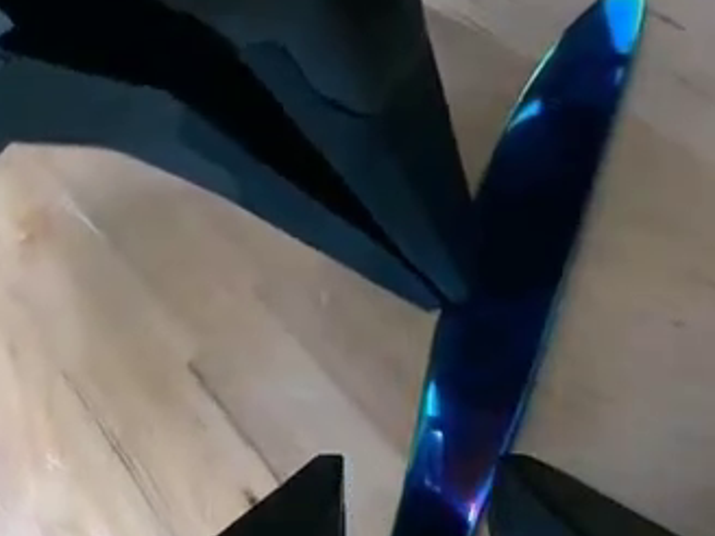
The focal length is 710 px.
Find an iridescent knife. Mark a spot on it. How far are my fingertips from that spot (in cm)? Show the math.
Where the fingertips would meet: at (424, 486), depth ~ 11.0 cm
Iridescent knife: at (550, 151), depth ~ 10.6 cm
Forward = object depth - fingertip depth = 10.6 - 11.0 = -0.4 cm
Right of the fingertips ~ 1.9 cm
Down from the fingertips ~ -5.1 cm
Total distance = sqrt(forward**2 + right**2 + down**2) = sqrt((-0.4)**2 + 1.9**2 + (-5.1)**2) = 5.5 cm
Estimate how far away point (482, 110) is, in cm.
11.7
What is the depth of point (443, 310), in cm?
10.8
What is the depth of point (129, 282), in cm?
15.1
